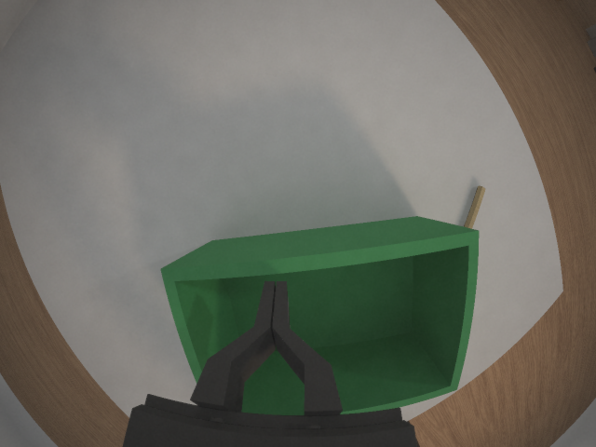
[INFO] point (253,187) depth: 203 millimeters
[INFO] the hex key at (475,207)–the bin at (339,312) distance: 157 millimeters
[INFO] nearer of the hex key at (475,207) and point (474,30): The hex key at (475,207)
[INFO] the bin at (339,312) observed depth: 212 millimeters
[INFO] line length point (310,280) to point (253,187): 90 millimeters
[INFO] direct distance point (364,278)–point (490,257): 140 millimeters
